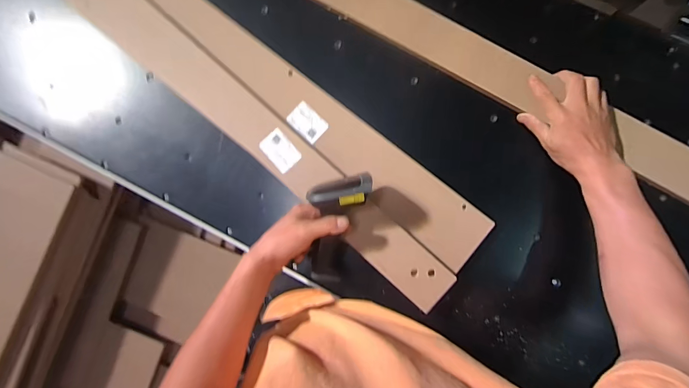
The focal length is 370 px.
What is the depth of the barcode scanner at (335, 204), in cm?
52.9
